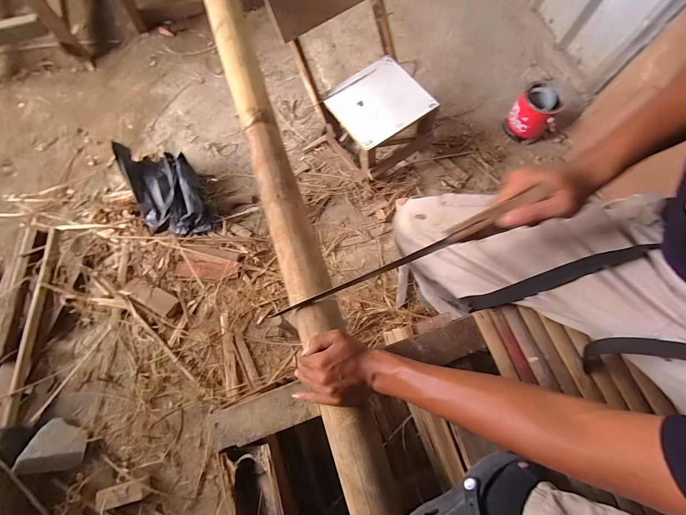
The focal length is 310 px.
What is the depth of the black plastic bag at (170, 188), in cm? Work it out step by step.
Opposite edges: (111, 141), (213, 228)
Actual span ≈ 46.1 cm
Span in pixels = sqrt((213 - 111)^2 + (228 - 141)^2) = 134 px
Distance from the camera = focal length * actual span / span in pixels = 310 * 46.1 / 134 = 106.6 cm
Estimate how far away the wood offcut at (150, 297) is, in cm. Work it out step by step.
Opposite edges: (126, 283), (177, 312)
Actual span ≈ 18.3 cm
Span in pixels = sqrt((177 - 126)^2 + (312 - 283)^2) = 59 px
Distance from the camera = focal length * actual span / span in pixels = 310 * 18.3 / 59 = 96.2 cm
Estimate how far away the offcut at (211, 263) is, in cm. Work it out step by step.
Opposite edges: (177, 261), (238, 271)
Actual span ≈ 20.0 cm
Span in pixels = sqrt((238 - 177)^2 + (271 - 261)^2) = 62 px
Distance from the camera = focal length * actual span / span in pixels = 310 * 20.0 / 62 = 100.0 cm
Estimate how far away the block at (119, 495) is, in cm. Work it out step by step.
Opposite edges: (94, 504), (150, 485)
Actual span ≈ 15.2 cm
Span in pixels = sqrt((150 - 94)^2 + (504 - 485)^2) = 59 px
Distance from the camera = focal length * actual span / span in pixels = 310 * 15.2 / 59 = 79.9 cm
